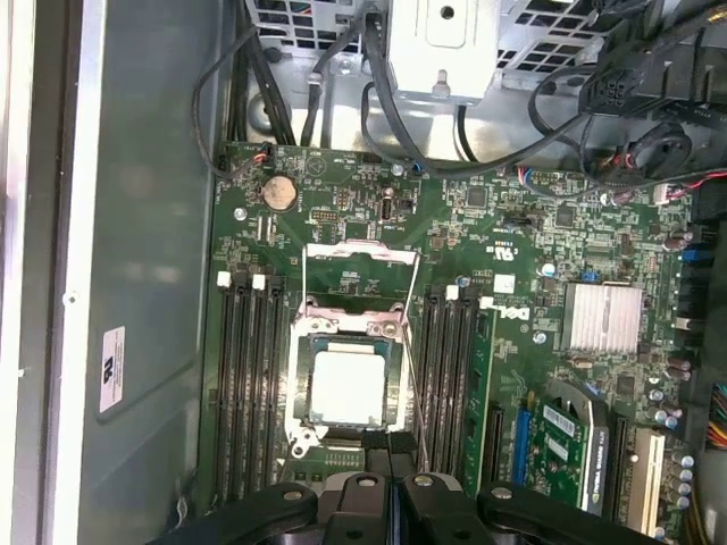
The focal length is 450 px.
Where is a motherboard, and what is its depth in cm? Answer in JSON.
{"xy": [483, 317], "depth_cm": 27.1}
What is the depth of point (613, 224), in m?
0.291
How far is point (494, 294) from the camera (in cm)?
29.0
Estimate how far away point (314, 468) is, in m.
0.289
